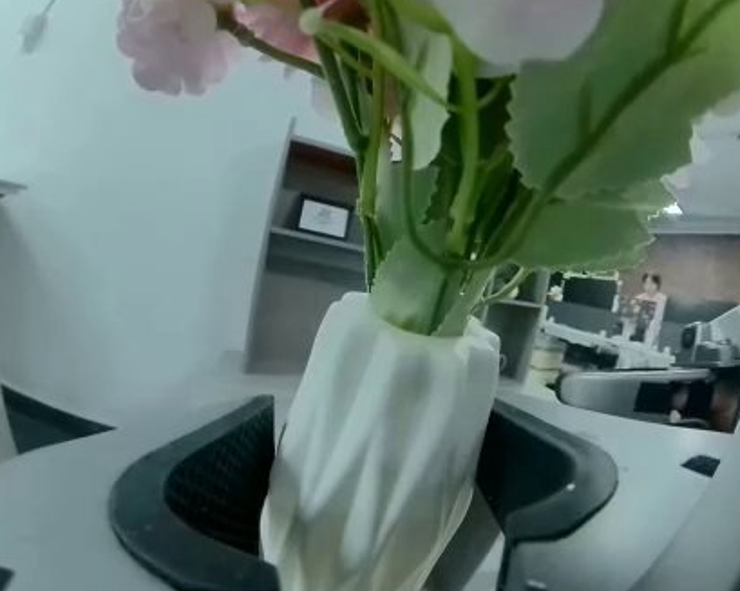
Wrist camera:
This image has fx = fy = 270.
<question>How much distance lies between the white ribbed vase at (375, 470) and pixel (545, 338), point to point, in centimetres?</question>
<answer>~345.3 centimetres</answer>
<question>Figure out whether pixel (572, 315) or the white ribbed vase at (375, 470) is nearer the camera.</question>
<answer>The white ribbed vase at (375, 470) is closer.</answer>
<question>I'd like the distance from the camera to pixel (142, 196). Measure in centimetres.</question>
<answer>Looks like 55.6 centimetres.</answer>
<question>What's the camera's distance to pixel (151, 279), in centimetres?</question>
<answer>Maybe 60.2 centimetres.</answer>
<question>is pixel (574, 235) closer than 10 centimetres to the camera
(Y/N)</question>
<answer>Y</answer>
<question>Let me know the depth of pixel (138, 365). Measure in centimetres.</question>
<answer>Roughly 62.2 centimetres.</answer>
